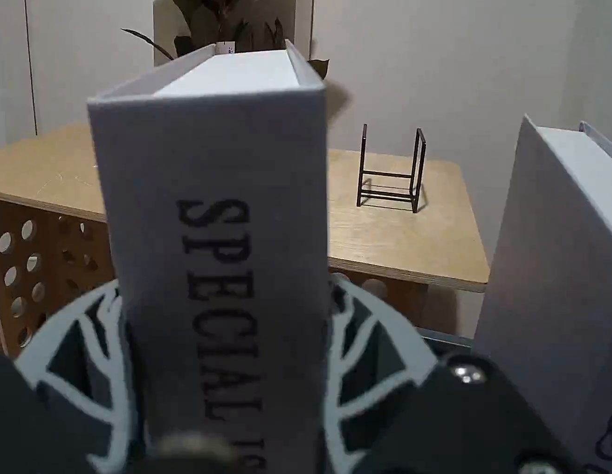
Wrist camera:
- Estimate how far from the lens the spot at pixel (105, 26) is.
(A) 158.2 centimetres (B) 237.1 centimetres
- A
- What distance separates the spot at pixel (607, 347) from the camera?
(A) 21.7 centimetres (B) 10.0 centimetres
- B
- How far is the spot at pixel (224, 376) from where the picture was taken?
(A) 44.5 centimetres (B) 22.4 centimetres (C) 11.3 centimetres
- C
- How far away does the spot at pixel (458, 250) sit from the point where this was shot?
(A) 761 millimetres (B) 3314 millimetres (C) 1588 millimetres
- A
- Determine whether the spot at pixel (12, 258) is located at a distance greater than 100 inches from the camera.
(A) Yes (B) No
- B
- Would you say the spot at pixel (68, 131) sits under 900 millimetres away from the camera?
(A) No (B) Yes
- A
